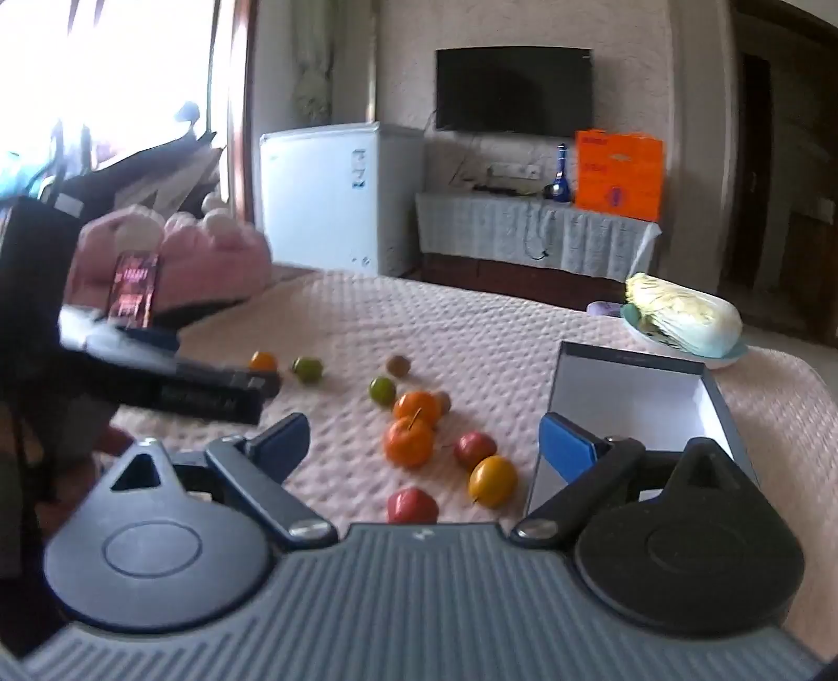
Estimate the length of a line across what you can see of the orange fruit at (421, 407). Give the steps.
Real size: about 3.9 cm
Opposite edges: (396, 401), (441, 413)
Apparent size = sqrt((441 - 396)^2 + (413 - 401)^2) = 47 px
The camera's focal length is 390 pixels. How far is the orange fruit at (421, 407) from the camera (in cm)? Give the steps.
Depth = focal length * real size / apparent size = 390 * 3.9 / 47 = 32.4 cm
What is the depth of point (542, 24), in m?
1.658
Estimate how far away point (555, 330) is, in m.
0.522
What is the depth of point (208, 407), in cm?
15.2
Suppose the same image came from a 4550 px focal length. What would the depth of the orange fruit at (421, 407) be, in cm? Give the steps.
Depth = focal length * real size / apparent size = 4550 * 3.9 / 47 = 377.6 cm
